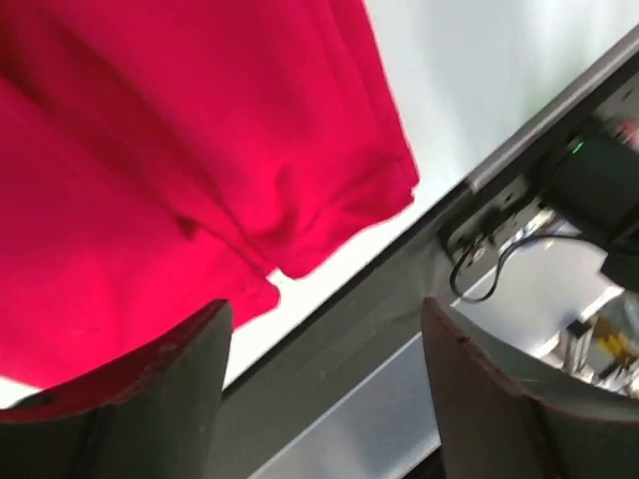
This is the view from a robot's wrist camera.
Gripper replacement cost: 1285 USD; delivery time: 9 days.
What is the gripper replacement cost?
The gripper replacement cost is 1285 USD.
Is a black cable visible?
Yes, a black cable is visible on the right.
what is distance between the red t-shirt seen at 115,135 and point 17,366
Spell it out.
ten centimetres
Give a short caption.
Red cloth on a white tabletop
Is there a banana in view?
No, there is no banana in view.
